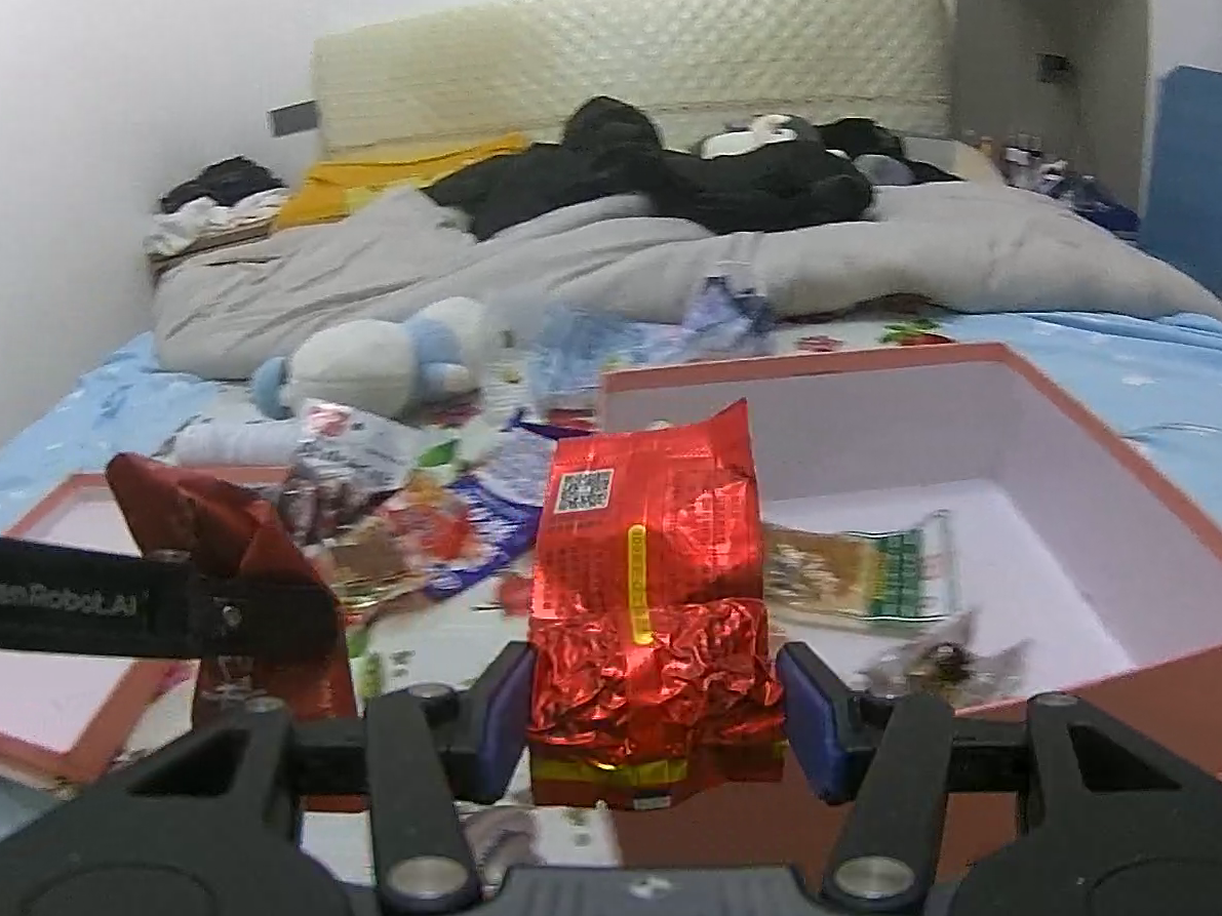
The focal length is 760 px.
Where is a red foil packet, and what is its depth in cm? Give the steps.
Position in the image: (655, 686)
Endpoints: (529, 623), (760, 596)
Apparent size = sqrt((760 - 529)^2 + (623 - 596)^2) = 233 px
Real size: about 4.4 cm
Distance from the camera = focal length * real size / apparent size = 760 * 4.4 / 233 = 14.4 cm
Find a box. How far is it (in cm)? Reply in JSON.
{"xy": [1082, 552], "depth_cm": 43.2}
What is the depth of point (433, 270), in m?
0.931
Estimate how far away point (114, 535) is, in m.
0.588
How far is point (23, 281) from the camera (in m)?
1.255
